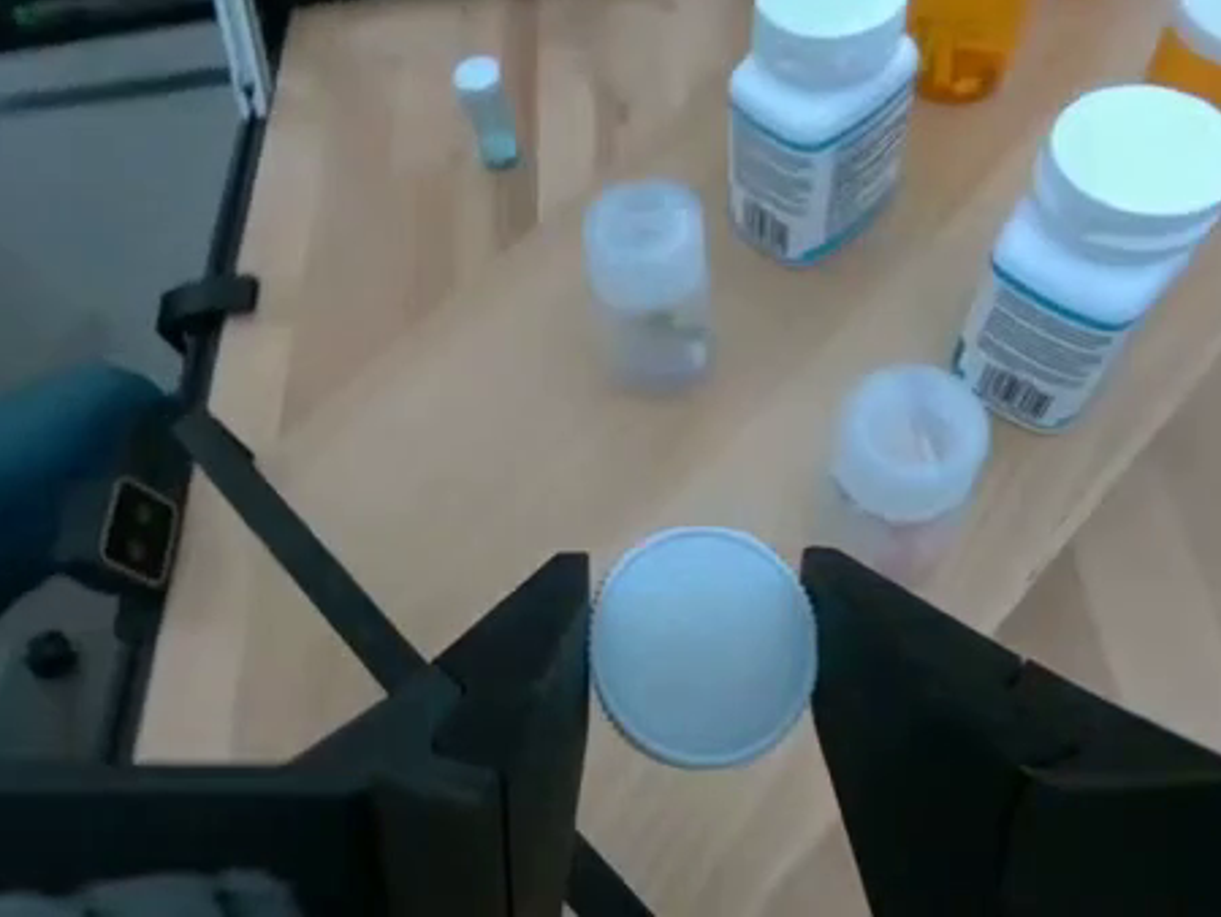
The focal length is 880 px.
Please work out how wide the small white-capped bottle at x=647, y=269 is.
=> Approximately 3.0cm.
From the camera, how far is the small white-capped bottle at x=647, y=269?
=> Approximately 21.8cm.
